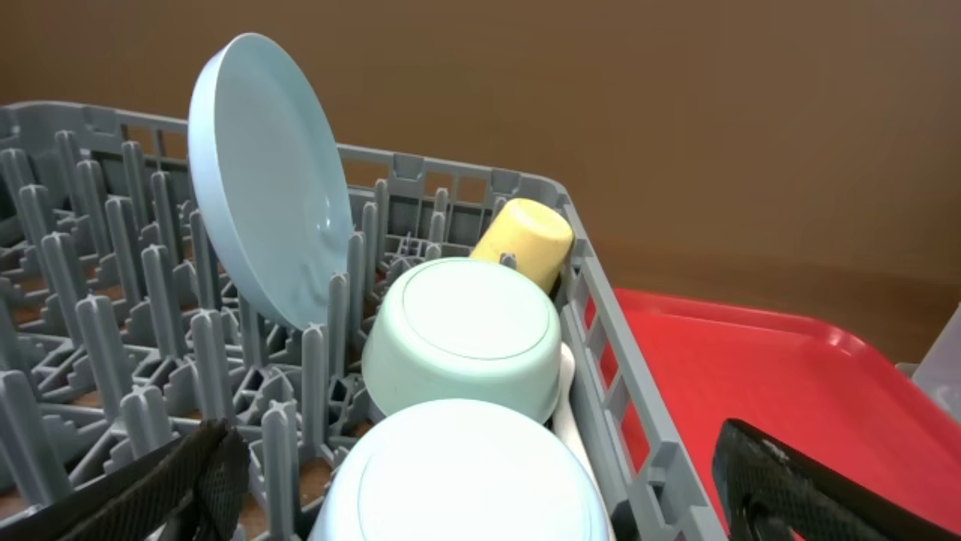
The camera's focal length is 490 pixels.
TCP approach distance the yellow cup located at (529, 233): 25.3cm.
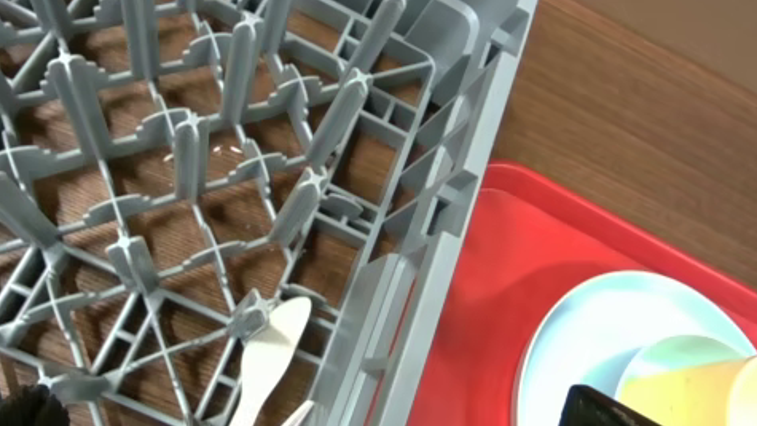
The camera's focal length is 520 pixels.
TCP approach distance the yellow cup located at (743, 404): 9.5cm.
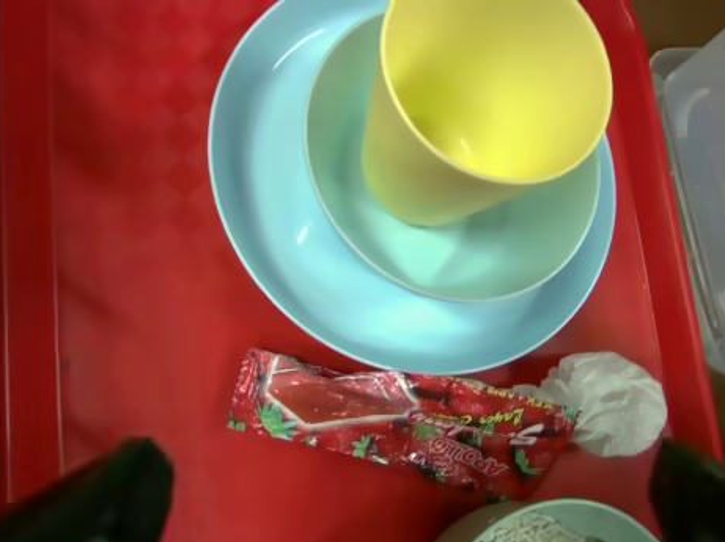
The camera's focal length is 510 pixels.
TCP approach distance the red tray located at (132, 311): 10.1cm.
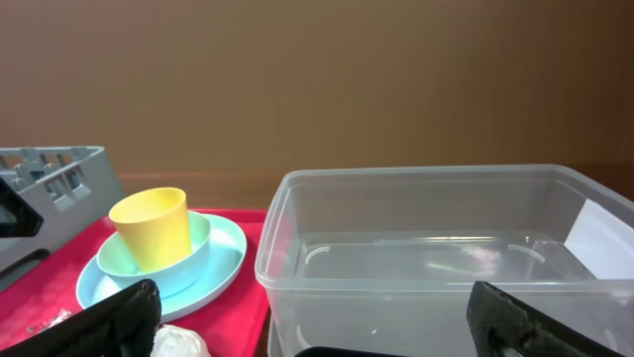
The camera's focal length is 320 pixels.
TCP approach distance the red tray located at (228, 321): 15.4cm.
